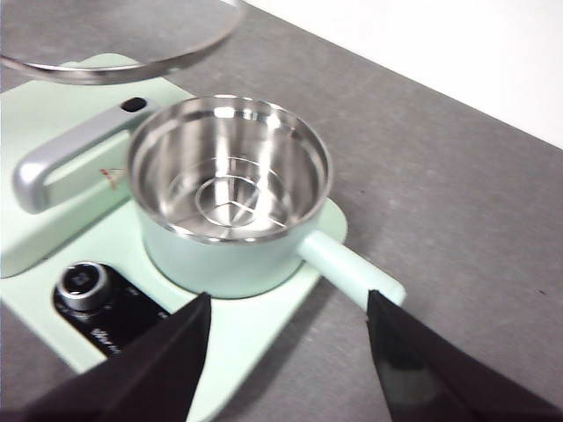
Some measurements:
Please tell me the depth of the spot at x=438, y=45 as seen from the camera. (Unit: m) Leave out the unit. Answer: 0.635
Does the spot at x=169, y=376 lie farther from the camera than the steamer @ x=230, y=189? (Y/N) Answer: N
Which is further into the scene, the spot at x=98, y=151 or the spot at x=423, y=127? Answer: spot at x=423, y=127
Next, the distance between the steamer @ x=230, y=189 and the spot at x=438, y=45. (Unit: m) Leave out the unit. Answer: 0.479
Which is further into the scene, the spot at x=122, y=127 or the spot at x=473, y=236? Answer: spot at x=473, y=236
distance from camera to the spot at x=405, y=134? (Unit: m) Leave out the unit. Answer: 0.582
